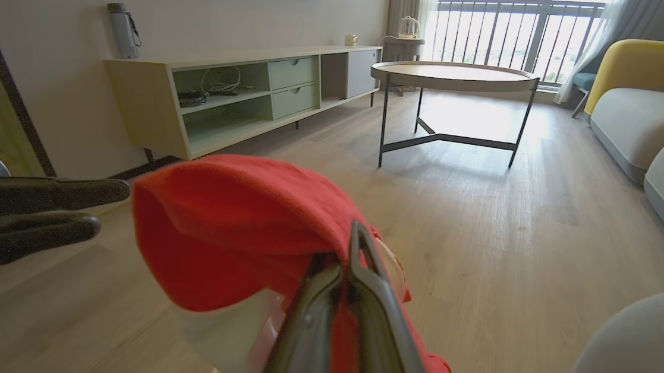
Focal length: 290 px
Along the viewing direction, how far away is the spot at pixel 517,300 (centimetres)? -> Roughly 76.2 centimetres.
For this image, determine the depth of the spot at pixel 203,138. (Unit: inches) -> The depth is 54.1 inches.
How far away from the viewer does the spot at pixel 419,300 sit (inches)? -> 30.2 inches or so.
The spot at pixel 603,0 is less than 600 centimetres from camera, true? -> yes
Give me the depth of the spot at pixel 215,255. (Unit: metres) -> Somewhere near 0.117 metres.
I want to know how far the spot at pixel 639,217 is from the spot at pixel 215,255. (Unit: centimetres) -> It comes to 160.0 centimetres.
